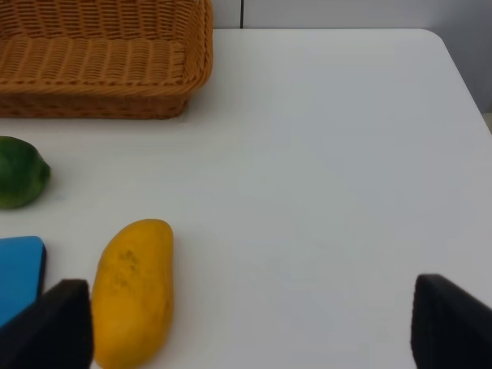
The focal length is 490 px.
1. Which side edge of the image does the blue eraser manage to be nearer to than the orange mango, right or left?
left
2. Should an alarm that triggers when the orange mango is left of the gripper in the camera view stay silent?
no
3. If a perception system reported the blue eraser's side relative to the gripper in the camera view without error, which side would it report, left or right?
left
4. After mirroring the image top-to-bottom, which would appear higher, the blue eraser or the lighter green fruit located at <10, 171>?
the blue eraser
5. Suppose the lighter green fruit located at <10, 171> gets nudged to the left in the picture; would it end up more centred?
no
